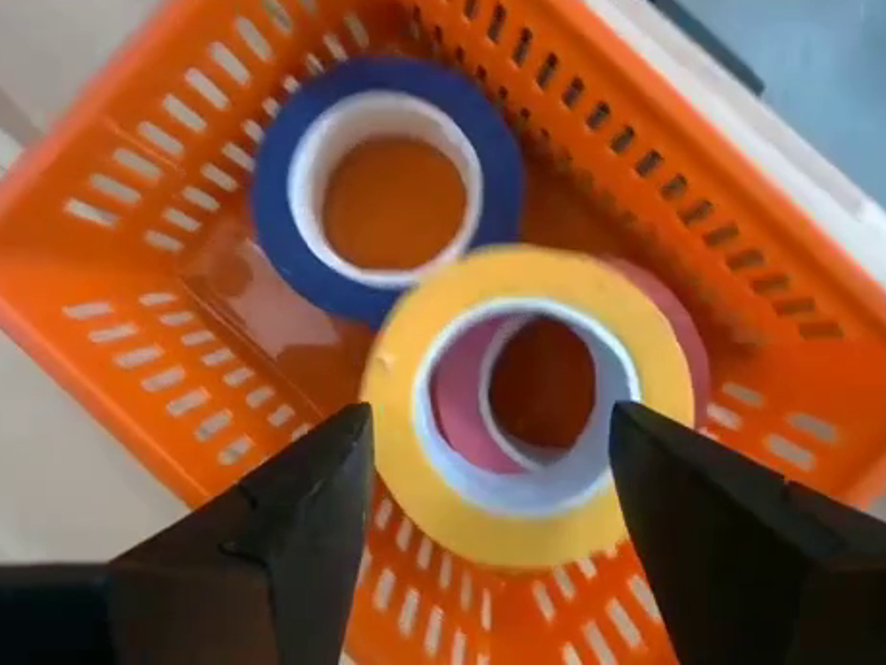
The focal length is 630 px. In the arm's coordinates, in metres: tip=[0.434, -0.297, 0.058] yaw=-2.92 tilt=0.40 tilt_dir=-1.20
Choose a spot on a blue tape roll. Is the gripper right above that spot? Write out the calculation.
Blue tape roll: pixel (350, 298)
Where the gripper would land: (501, 410)
Offset right in the image ≈ -0.034 m
Offset up in the image ≈ 0.025 m
Image right, in the arm's axes = (cos(yaw), sin(yaw)) = (cos(-2.92), sin(-2.92)) = (-0.976, -0.220)
Image up, in the arm's axes = (-sin(yaw), cos(yaw)) = (0.220, -0.976)
Move = offset right × image right + offset up × image up = -0.034 × (-0.976, -0.220) + 0.025 × (0.220, -0.976) = (0.039, -0.017) m
Target = tip + move = (0.434, -0.297) + (0.039, -0.017) = (0.473, -0.314) m
Distance to move = √(0.039² + (-0.017)²) = 0.043 m
Lined up (within 0.02 m)? 0.043 ≥ 0.02, so no
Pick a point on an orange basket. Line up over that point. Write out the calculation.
Orange basket: pixel (112, 264)
Where the gripper would land: (501, 410)
Offset right in the image ≈ -0.090 m
Offset up in the image ≈ 0.033 m
Image right, in the arm's axes = (cos(yaw), sin(yaw)) = (cos(-2.92), sin(-2.92)) = (-0.976, -0.220)
Image up, in the arm's axes = (-sin(yaw), cos(yaw)) = (0.220, -0.976)
Move = offset right × image right + offset up × image up = -0.090 × (-0.976, -0.220) + 0.033 × (0.220, -0.976) = (0.095, -0.012) m
Target = tip + move = (0.434, -0.297) + (0.095, -0.012) = (0.529, -0.309) m
Distance to move = √(0.095² + (-0.012)²) = 0.096 m
Lined up already (within 0.02 m)? 0.096 ≥ 0.02, so no
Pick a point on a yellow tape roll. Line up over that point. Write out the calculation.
Yellow tape roll: pixel (517, 521)
Where the gripper would land: (501, 410)
Offset right in the image ≈ 0.002 m
Offset up in the image ≈ -0.018 m
Image right, in the arm's axes = (cos(yaw), sin(yaw)) = (cos(-2.92), sin(-2.92)) = (-0.976, -0.220)
Image up, in the arm's axes = (-sin(yaw), cos(yaw)) = (0.220, -0.976)
Move = offset right × image right + offset up × image up = 0.002 × (-0.976, -0.220) + (-0.018) × (0.220, -0.976) = (-0.006, 0.017) m
Target = tip + move = (0.434, -0.297) + (-0.006, 0.017) = (0.428, -0.280) m
Distance to move = √((-0.006)² + 0.017²) = 0.018 m
Lined up already (within 0.02 m)? 0.018 < 0.02, so yes
